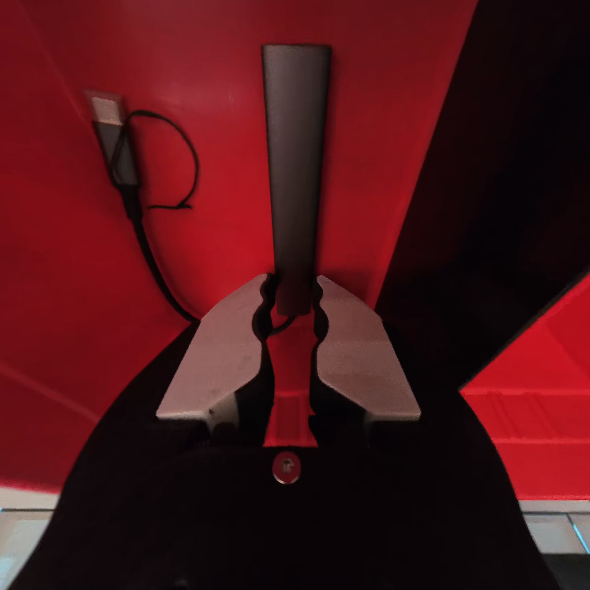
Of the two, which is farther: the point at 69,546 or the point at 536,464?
the point at 536,464

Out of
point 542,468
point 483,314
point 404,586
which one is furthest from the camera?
point 542,468

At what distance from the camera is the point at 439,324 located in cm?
9.4

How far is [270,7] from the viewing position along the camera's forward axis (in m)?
0.072

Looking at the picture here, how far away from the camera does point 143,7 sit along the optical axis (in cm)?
7.2

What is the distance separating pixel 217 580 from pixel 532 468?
0.570 feet

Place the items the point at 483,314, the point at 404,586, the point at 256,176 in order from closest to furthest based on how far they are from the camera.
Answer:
the point at 404,586 → the point at 483,314 → the point at 256,176

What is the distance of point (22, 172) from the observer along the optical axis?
0.239 ft

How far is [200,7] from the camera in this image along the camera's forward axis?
7.2 cm

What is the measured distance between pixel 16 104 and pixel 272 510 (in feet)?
0.399

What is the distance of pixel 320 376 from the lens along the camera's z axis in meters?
0.073

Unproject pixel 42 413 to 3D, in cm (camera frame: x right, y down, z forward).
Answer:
(-8.3, 3.9, 8.2)

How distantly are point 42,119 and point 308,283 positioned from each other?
0.385ft

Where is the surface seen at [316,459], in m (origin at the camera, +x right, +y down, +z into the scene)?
(0.004, 0.034, 0.051)

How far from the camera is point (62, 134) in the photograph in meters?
0.083

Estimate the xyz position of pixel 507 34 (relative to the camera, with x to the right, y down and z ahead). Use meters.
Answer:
(0.053, -0.065, 0.062)

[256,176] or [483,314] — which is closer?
[483,314]

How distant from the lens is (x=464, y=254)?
8.0 cm

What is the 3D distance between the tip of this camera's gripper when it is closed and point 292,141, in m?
0.071

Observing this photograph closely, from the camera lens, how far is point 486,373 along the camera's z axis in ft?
0.530

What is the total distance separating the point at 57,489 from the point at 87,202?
4.15 inches

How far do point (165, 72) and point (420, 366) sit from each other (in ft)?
0.413

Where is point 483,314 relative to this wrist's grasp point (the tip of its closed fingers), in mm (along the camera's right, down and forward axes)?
(55, 15, -72)

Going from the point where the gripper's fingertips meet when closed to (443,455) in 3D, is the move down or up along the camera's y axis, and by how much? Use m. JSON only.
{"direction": "down", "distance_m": 0.045}

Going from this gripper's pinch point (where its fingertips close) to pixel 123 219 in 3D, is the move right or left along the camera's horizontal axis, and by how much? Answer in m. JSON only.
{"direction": "left", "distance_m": 0.078}

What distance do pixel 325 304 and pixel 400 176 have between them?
64 millimetres
